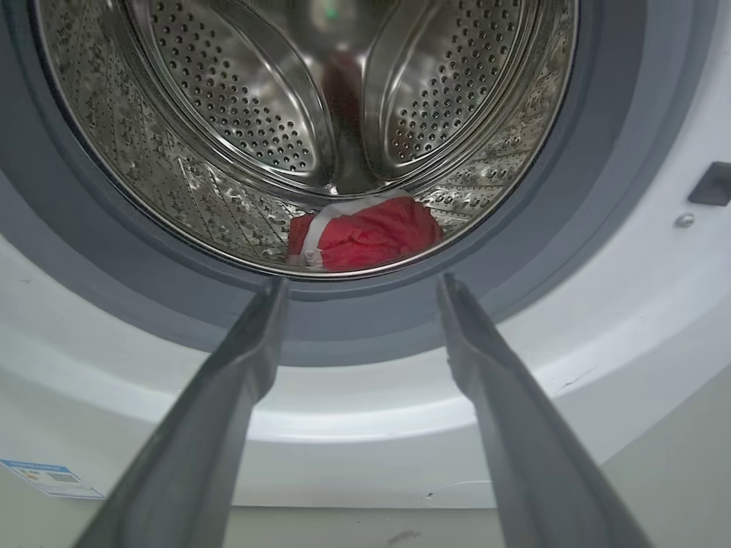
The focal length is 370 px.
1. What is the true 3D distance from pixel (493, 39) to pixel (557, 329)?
418mm
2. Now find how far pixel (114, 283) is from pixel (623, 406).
368mm
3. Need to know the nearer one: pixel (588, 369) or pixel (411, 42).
Pixel (588, 369)
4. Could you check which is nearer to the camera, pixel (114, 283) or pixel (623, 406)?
Pixel (114, 283)
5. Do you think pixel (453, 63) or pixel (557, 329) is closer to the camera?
Pixel (557, 329)
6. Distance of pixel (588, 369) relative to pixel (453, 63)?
430mm
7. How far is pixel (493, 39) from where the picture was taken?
477mm
